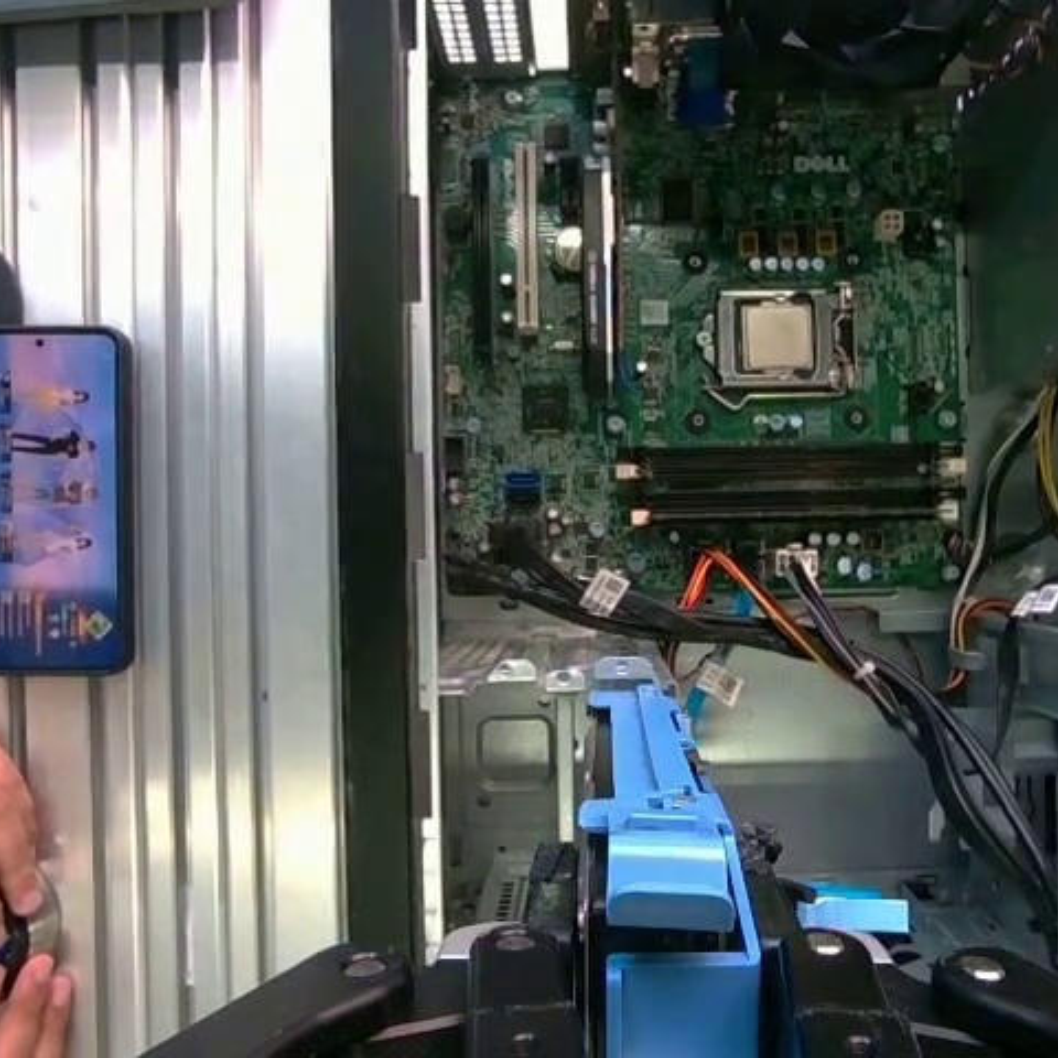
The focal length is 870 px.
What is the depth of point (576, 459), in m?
0.41
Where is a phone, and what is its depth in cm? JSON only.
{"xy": [42, 391], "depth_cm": 40.9}
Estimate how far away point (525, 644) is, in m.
0.37
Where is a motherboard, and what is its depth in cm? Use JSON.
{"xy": [699, 342], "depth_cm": 40.7}
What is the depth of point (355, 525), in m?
0.25
